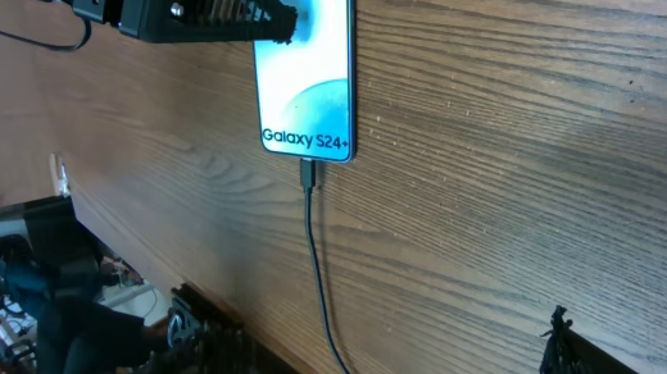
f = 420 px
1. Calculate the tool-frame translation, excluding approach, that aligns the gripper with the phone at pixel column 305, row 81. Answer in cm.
6.3 centimeters left / 2.3 centimeters up.
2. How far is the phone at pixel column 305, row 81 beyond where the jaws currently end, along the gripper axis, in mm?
Around 223 millimeters.
